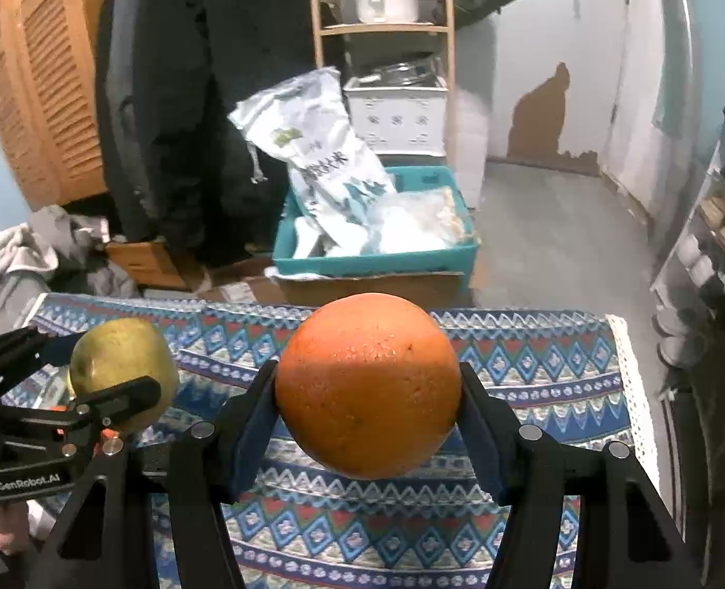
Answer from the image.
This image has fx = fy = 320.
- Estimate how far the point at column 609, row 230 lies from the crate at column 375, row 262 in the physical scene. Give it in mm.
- roughly 1172 millimeters
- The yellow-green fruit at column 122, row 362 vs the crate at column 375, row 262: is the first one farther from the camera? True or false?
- False.
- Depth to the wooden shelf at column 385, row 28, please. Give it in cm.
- Looks like 51.2 centimeters.
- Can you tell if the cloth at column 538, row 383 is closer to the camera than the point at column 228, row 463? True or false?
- False.
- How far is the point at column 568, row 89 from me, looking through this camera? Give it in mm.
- About 1071 millimeters.
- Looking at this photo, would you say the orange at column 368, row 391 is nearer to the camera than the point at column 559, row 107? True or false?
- True.
